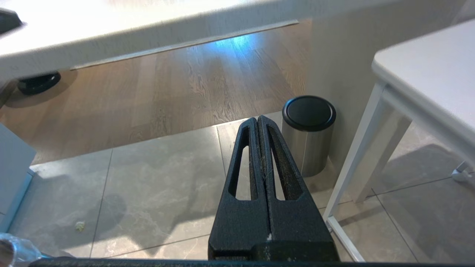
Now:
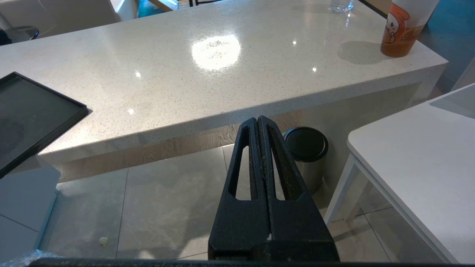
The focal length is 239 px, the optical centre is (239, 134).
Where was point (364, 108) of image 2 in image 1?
hidden
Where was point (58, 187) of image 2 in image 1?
[33, 168]
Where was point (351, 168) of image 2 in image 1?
[372, 110]
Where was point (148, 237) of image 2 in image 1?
[131, 221]
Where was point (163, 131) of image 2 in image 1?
[118, 43]
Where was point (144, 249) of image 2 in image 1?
[125, 234]
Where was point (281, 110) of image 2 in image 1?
[281, 17]
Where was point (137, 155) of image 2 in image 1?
[123, 135]
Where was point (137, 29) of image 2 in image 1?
out of view
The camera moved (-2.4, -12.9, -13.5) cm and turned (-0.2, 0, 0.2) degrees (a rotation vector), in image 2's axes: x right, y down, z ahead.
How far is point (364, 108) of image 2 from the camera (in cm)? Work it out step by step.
Same point in image 1: hidden, so can't triangulate
Depth ≈ 76.0 cm
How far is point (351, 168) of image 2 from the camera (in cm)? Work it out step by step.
Same point in image 1: (372, 110)
Lens distortion: small
With the camera's turn undone = (372, 110) rotated by (0.2, 0, -0.2) degrees = (372, 109)
Disparity in y = 109 - 168 = -59 px
Pixels from centre = 109 - 134 = -25 px
Depth = (focal length × move down - pixels from centre × move ahead) / disparity = (239 × (-12.9) - (-25) × (-13.5)) / (-59) = (-3083.1 - 337.5) / (-59) = -3420.6 / (-59) = 58.0 cm
